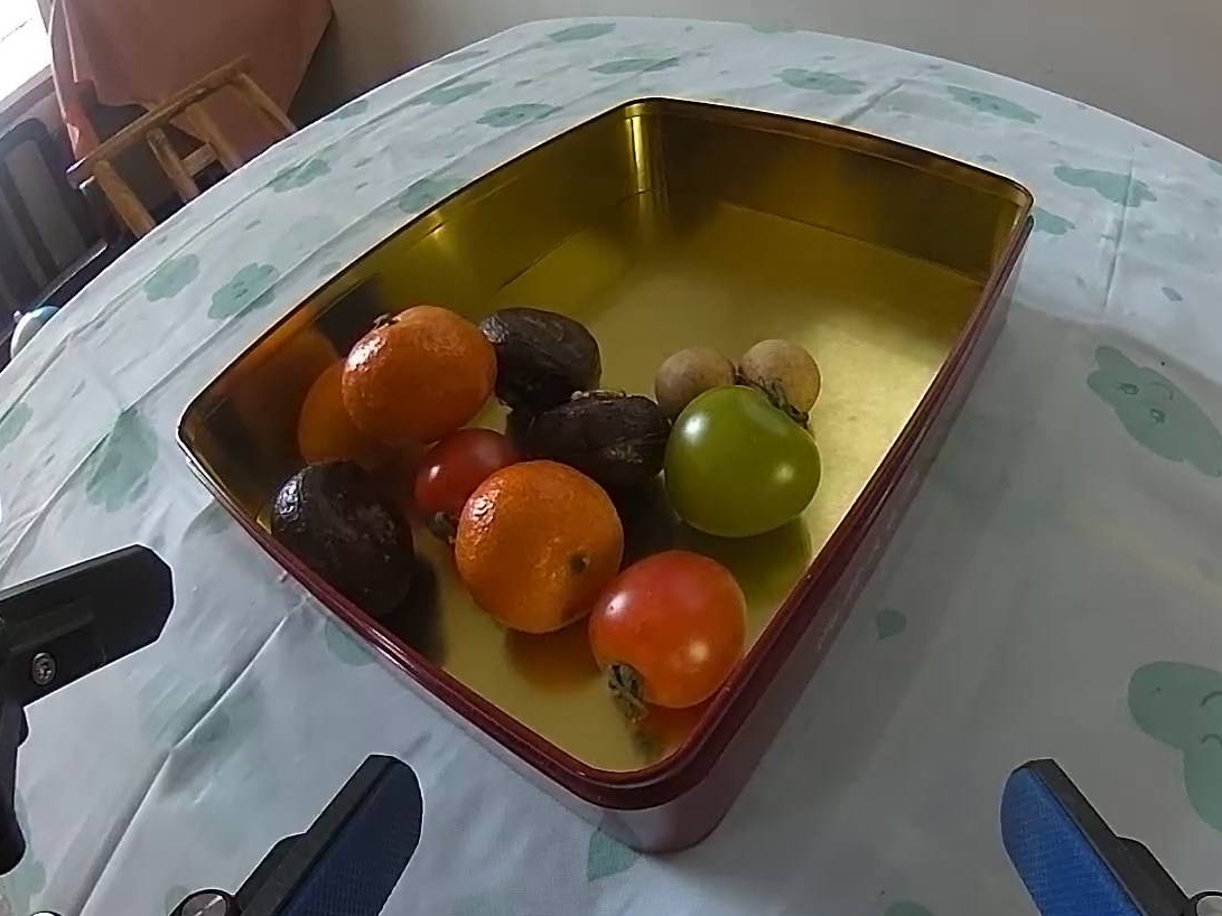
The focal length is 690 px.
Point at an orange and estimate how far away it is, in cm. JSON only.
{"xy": [540, 536], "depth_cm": 14.3}
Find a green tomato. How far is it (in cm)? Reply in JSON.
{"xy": [739, 471], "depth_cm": 16.0}
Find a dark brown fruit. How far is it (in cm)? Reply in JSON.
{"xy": [335, 522], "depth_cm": 14.4}
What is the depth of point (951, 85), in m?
0.394
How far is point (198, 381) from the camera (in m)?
0.240
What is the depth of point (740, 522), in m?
0.164
